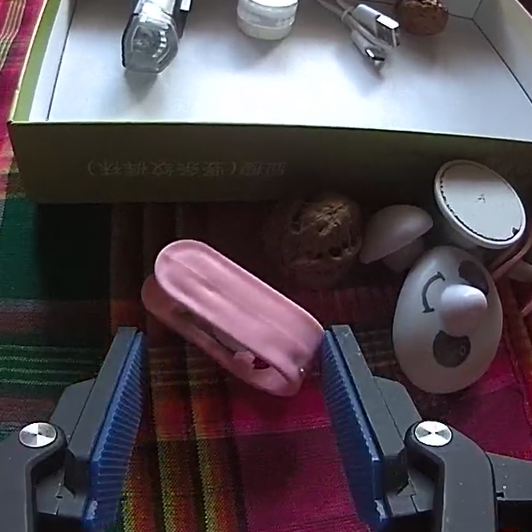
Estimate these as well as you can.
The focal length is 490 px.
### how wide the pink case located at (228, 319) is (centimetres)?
Around 2.3 centimetres

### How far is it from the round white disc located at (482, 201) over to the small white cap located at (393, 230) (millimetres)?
Around 31 millimetres

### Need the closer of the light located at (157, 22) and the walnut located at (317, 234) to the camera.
The walnut

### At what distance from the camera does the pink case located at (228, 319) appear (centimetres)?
Around 11.6 centimetres

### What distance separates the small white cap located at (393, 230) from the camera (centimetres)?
Around 13.9 centimetres

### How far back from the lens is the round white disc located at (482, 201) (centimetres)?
Around 13.9 centimetres

